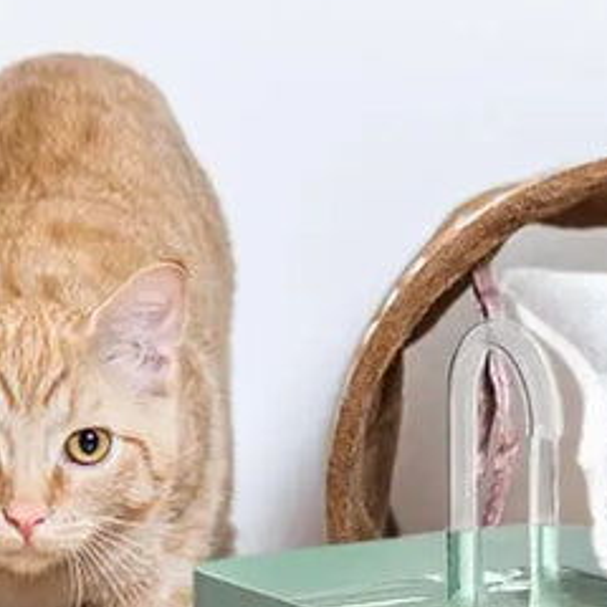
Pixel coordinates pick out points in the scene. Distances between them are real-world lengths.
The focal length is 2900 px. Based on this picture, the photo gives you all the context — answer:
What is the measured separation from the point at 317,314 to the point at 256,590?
1.11 m

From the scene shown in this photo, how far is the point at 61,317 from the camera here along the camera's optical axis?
89.6 inches

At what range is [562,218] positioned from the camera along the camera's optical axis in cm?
268

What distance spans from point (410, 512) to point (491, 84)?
413mm

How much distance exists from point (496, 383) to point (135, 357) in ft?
1.59

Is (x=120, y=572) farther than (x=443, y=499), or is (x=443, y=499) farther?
(x=443, y=499)

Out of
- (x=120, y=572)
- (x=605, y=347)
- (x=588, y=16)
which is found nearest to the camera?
(x=605, y=347)

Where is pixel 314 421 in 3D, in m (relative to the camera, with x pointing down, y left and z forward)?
(0.11, -0.01, 2.76)

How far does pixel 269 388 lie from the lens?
2756 millimetres

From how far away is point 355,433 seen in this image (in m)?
2.39

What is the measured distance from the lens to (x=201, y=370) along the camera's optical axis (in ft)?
7.87

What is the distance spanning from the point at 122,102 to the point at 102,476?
0.40 meters

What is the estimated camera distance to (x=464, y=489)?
173 cm

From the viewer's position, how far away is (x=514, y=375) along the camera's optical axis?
73.7 inches

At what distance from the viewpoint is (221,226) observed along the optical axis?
2.64m

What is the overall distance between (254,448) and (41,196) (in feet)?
1.44

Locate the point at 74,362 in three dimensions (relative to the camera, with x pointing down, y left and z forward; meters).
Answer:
(0.05, 0.18, 2.25)

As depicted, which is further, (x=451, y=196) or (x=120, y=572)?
(x=451, y=196)

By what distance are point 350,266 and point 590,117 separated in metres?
0.27

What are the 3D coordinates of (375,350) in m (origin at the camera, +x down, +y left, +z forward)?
(0.04, -0.06, 2.36)

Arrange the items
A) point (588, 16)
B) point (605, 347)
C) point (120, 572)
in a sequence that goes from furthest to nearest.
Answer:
point (588, 16)
point (120, 572)
point (605, 347)

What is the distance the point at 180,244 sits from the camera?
2.46 meters
